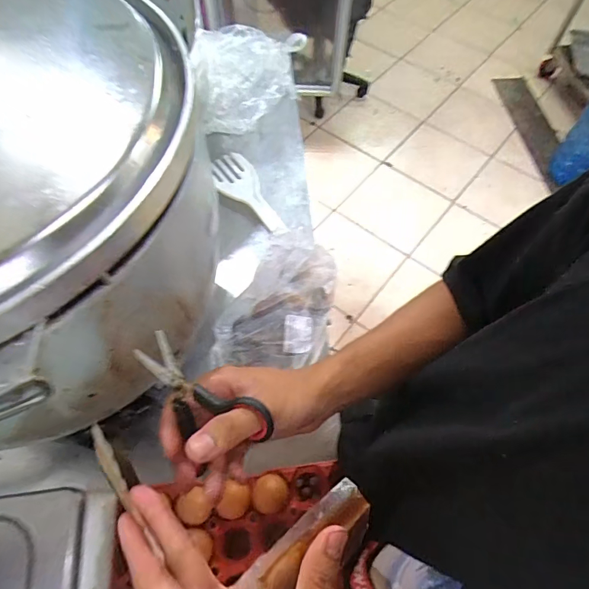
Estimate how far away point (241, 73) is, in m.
0.851
